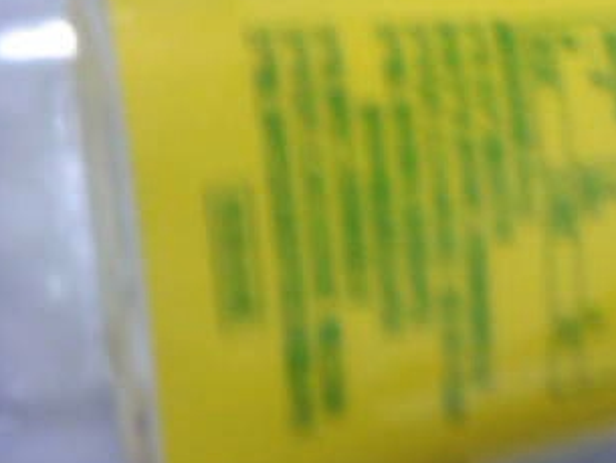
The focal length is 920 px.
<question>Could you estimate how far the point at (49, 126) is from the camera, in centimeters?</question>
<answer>12.2 cm</answer>
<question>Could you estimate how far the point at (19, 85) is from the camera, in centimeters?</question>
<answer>12.0 cm</answer>
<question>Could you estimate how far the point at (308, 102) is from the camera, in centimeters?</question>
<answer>7.3 cm</answer>
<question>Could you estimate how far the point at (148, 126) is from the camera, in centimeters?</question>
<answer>7.0 cm</answer>
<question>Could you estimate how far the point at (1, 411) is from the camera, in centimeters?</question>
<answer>12.4 cm</answer>
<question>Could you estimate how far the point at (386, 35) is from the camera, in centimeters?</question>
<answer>7.6 cm</answer>
